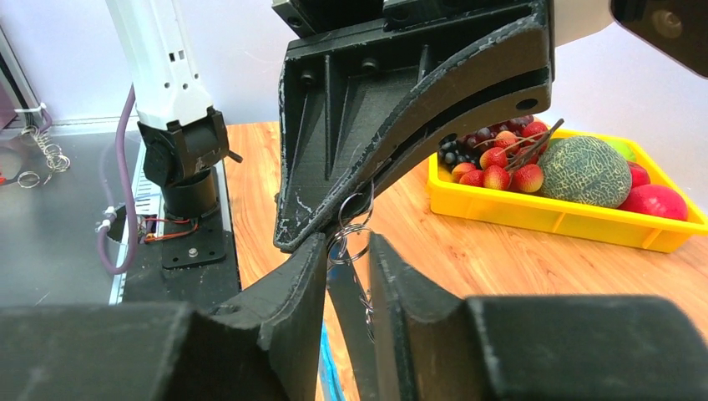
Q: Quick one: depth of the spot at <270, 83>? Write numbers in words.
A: seventy-two centimetres
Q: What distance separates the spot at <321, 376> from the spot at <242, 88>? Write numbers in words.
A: fifty-seven centimetres
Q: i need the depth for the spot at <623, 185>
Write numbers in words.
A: forty-seven centimetres
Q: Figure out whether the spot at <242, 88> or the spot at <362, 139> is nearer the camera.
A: the spot at <362, 139>
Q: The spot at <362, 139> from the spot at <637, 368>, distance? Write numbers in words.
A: twelve centimetres
